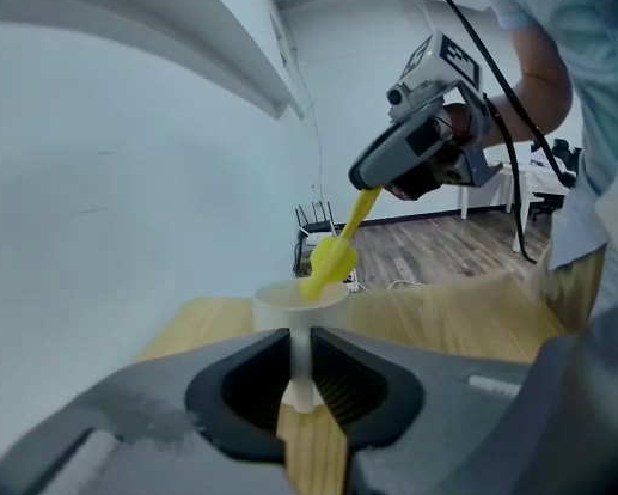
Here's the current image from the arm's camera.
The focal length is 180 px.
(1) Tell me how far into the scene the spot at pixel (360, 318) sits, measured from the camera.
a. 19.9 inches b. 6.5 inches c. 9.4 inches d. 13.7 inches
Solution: c
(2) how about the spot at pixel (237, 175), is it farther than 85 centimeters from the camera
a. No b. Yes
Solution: a
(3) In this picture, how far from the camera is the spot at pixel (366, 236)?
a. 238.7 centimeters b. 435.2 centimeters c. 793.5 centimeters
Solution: a
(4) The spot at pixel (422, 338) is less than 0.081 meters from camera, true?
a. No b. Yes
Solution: a
